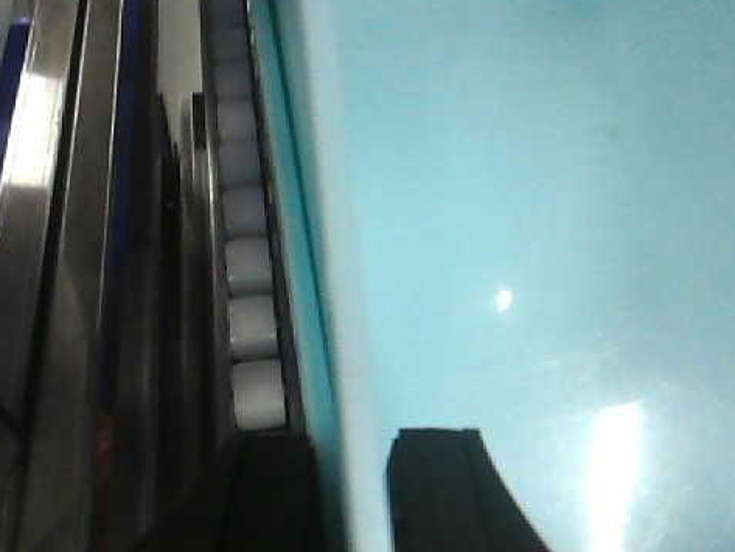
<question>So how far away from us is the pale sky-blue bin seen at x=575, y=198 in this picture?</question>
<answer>About 0.212 m.</answer>
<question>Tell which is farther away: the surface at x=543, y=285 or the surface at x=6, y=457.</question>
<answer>The surface at x=6, y=457.</answer>
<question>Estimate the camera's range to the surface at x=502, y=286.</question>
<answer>About 0.213 m.</answer>
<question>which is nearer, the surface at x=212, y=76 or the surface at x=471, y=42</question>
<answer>The surface at x=471, y=42.</answer>
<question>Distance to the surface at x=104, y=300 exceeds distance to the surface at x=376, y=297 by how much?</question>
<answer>About 0.138 m.</answer>
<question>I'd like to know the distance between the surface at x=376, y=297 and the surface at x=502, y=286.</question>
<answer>About 0.036 m.</answer>
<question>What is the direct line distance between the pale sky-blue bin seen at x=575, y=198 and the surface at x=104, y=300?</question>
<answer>About 0.237 m.</answer>
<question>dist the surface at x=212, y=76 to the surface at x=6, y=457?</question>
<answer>About 0.272 m.</answer>
